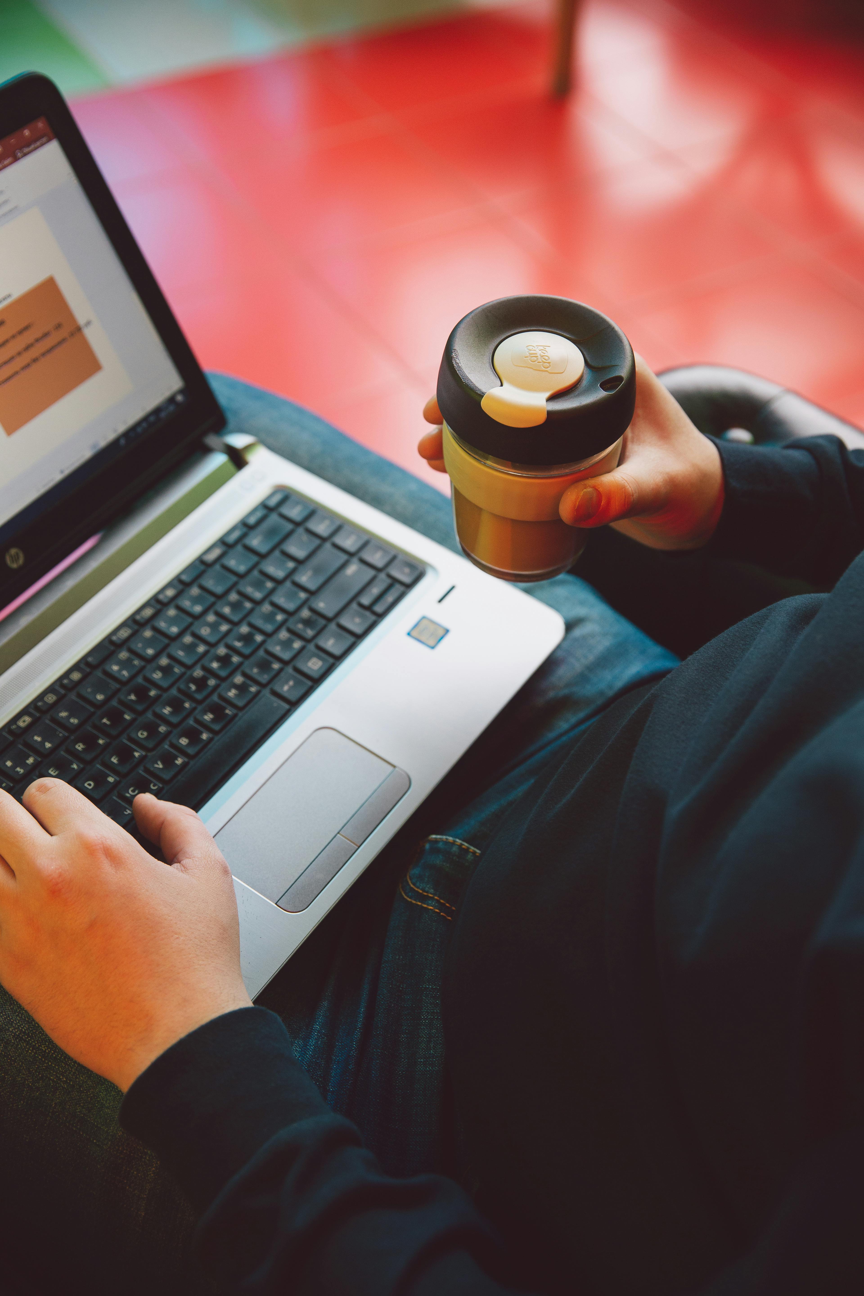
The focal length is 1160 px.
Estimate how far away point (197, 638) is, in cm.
64.4
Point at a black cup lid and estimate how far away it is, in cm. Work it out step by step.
Position in the image: (565, 411)
Edge pixels: (441, 370), (635, 393)
Span in the image = √((635 - 441)² + (393 - 370)²) = 195 px
Actual span ≈ 8.5 cm
Depth = focal length × actual span / span in the image = 1160 × 8.5 / 195 = 50.6 cm
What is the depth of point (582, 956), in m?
0.463
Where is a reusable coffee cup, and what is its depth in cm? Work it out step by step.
Position in the image: (529, 425)
Edge pixels: (503, 578), (552, 298)
Span in the image = √((552 - 503)² + (578 - 298)²) = 284 px
Actual span ≈ 12.6 cm
Depth = focal length × actual span / span in the image = 1160 × 12.6 / 284 = 51.5 cm
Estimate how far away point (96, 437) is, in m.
0.642
